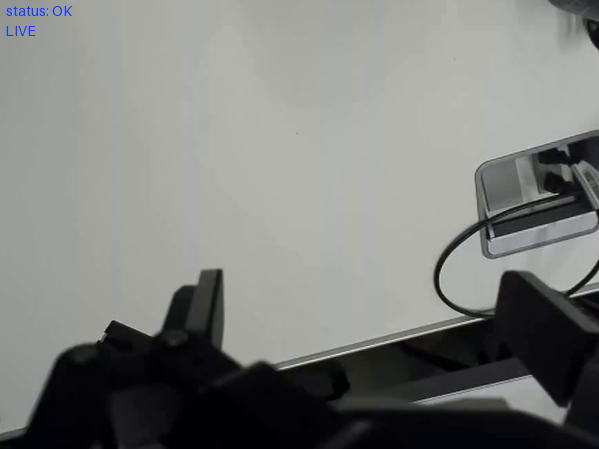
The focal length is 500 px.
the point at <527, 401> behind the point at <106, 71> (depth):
309 mm
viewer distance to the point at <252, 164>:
622 mm
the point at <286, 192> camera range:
647 mm
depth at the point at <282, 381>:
94 mm
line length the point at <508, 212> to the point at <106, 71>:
538 mm
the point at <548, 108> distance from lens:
622 mm
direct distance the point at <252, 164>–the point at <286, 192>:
58 mm
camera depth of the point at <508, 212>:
698 mm
